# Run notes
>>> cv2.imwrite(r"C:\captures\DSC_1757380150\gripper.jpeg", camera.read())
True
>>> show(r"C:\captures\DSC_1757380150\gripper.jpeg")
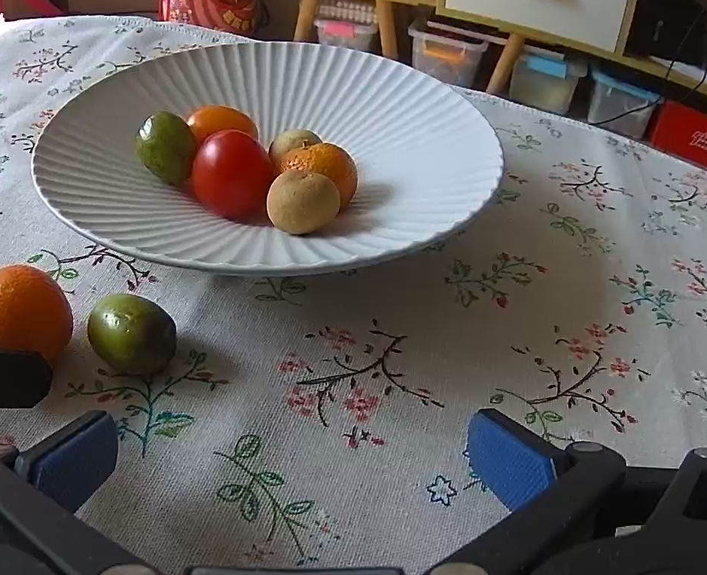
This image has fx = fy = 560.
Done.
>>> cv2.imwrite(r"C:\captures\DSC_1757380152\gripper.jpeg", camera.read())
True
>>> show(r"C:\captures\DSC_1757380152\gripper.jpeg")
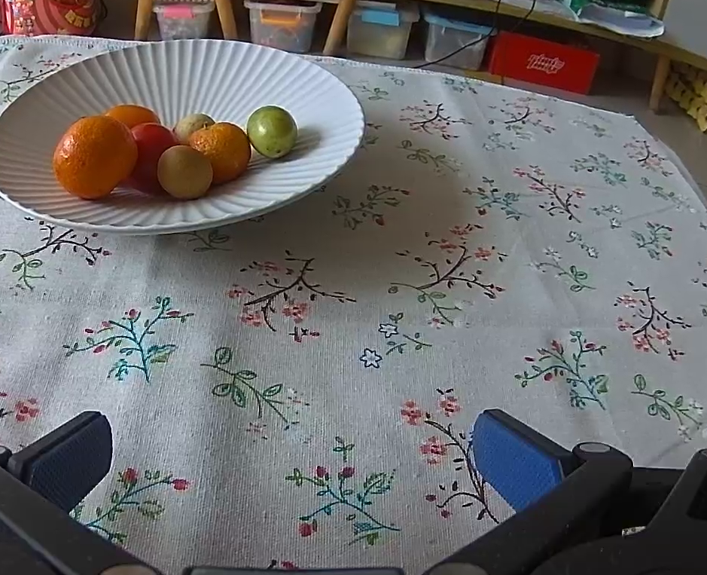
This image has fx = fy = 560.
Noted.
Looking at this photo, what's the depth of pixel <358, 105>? 302 mm
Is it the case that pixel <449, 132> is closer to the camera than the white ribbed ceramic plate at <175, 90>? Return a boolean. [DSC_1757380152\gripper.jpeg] False
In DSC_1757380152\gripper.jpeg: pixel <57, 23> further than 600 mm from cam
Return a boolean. True
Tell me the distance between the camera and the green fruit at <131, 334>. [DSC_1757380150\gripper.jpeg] 169 mm
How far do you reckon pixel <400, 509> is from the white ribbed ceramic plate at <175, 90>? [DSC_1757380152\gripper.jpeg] 289 mm
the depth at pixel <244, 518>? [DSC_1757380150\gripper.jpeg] 151 mm
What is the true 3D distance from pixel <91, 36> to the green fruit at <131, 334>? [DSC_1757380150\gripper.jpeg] 338 mm
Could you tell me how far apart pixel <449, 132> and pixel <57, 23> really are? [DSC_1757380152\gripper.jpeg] 1117 mm
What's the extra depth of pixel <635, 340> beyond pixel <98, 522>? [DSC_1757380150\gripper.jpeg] 87 mm
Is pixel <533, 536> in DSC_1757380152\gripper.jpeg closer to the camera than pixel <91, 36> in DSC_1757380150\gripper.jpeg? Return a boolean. True
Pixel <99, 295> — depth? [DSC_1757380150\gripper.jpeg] 208 mm
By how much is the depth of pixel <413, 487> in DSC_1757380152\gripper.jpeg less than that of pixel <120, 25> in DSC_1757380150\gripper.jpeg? 202 mm
